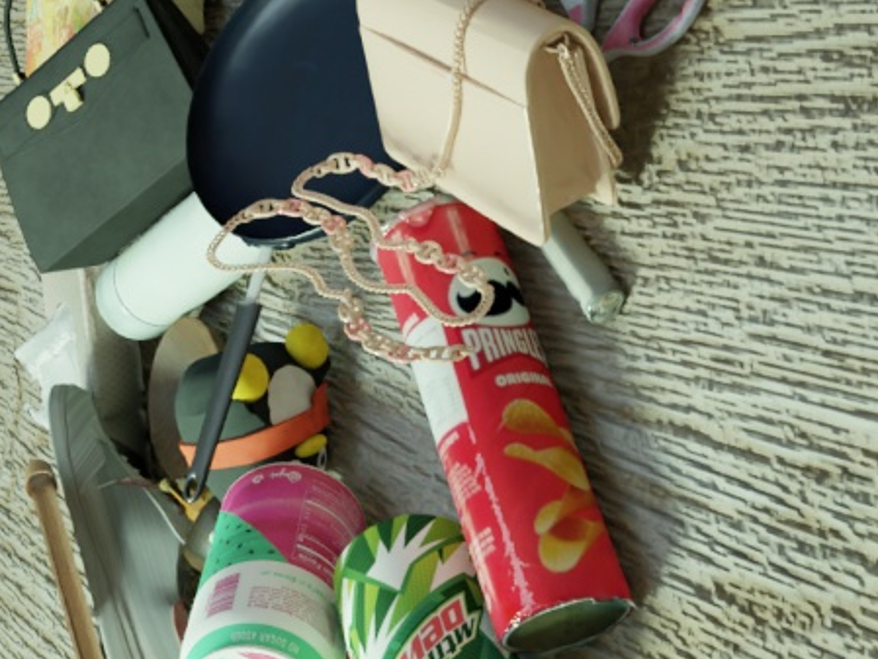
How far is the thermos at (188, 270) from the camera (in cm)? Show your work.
Edge pixels: (107, 326), (236, 236)
True size across the line of sight ≈ 10.8 cm
Size in the image = √((236 − 107)² + (326 − 236)²) = 157 px
Focal length ≈ 1790 px
Depth = focal length × true size / size in the image = 1790 × 10.8 / 157 = 123.1 cm
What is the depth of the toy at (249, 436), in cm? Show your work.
Edge pixels: (316, 325), (196, 553)
True size across the line of sight ≈ 16.0 cm
Size in the image = √((316 − 196)² + (553 − 325)²) = 258 px
Depth = focal length × true size / size in the image = 1790 × 16.0 / 258 = 111.0 cm
